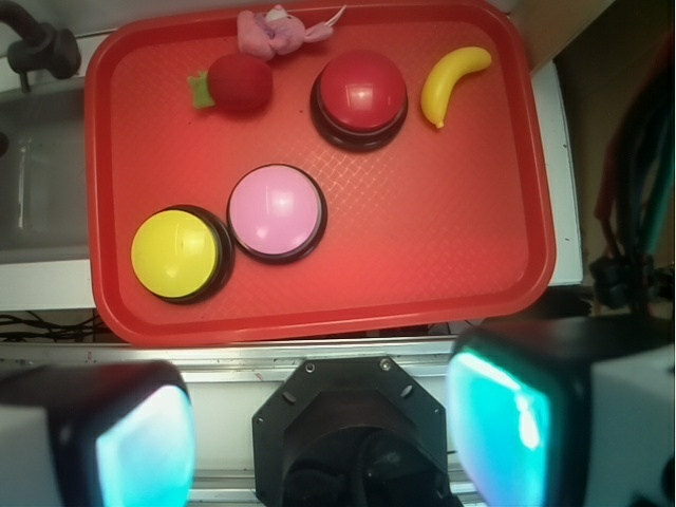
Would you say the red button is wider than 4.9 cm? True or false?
True.
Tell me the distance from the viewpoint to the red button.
28.1 cm.
